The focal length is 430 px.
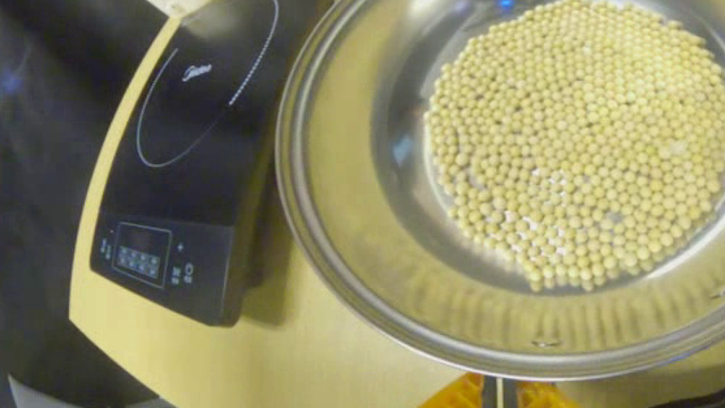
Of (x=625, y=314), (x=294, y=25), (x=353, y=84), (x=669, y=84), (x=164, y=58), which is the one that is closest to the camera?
(x=625, y=314)

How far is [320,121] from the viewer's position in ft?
0.749

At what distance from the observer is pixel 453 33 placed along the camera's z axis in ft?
0.788

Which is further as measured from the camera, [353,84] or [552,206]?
[353,84]

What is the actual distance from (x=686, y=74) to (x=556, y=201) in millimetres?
110

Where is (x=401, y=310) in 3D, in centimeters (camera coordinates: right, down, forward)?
(1.5, 5.0, 17.0)

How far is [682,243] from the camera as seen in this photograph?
146 mm

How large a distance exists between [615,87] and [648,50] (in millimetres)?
36

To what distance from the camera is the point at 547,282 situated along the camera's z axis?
0.178 m

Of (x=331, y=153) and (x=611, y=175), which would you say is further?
(x=331, y=153)

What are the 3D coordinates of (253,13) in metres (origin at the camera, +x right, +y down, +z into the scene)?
(-0.114, -0.190, 0.341)

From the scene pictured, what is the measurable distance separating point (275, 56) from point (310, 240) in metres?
0.177

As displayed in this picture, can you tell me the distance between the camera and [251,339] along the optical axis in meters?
0.290

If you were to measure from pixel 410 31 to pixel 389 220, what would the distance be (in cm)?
13.2

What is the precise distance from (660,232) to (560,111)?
91 mm

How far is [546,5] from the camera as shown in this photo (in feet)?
0.706

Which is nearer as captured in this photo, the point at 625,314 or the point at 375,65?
the point at 625,314

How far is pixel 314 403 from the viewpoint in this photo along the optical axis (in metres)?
0.245

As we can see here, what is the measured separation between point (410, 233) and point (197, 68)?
28.1cm

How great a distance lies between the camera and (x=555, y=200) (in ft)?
0.621

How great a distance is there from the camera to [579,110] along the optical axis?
194mm

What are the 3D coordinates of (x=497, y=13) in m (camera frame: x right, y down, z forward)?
(0.076, -0.137, 0.229)

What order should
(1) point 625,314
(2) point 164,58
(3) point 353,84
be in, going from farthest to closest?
(2) point 164,58 → (3) point 353,84 → (1) point 625,314
